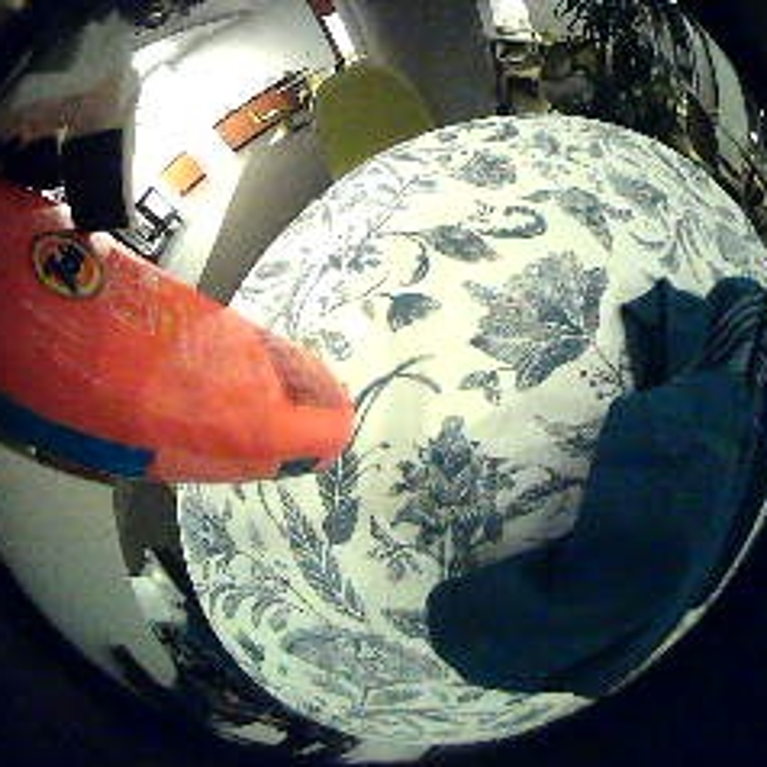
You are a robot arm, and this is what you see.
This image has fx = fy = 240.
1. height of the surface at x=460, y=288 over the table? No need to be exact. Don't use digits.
zero inches
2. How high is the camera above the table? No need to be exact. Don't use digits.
six inches
